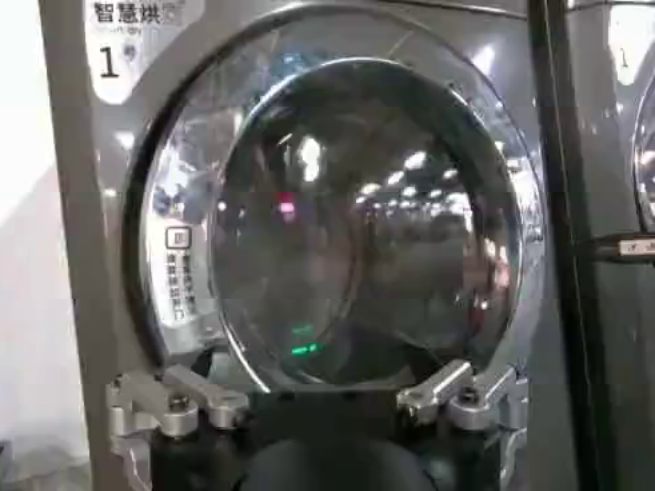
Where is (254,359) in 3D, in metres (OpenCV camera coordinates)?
(-0.083, 0.128, 0.489)

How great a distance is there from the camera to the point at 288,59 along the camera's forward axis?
0.514 m

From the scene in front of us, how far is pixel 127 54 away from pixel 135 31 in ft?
0.082

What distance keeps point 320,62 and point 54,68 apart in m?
0.293

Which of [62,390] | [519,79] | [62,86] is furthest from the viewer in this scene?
[62,390]

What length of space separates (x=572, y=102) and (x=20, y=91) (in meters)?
1.189

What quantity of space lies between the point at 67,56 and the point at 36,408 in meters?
0.930

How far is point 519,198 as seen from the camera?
1.992ft

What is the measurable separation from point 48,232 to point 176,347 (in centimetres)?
81.6

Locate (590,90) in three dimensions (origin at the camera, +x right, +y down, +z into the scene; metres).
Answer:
(0.393, -0.233, 0.694)

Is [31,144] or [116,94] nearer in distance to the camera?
[116,94]

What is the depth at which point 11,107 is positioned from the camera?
102.0 cm

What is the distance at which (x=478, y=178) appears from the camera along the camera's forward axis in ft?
2.022

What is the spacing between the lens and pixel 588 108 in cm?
69.1

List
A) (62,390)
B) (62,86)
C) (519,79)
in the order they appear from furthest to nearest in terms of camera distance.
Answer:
(62,390) → (519,79) → (62,86)

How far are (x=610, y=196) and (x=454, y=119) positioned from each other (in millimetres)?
300

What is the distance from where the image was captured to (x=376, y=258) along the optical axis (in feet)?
1.926

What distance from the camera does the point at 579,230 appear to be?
693 millimetres

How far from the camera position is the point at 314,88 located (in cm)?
53.1

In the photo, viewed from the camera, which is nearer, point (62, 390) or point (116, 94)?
point (116, 94)

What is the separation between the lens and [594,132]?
0.697 meters

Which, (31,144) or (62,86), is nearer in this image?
(62,86)

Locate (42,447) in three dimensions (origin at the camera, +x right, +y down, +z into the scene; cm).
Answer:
(-68.4, 48.5, 99.0)
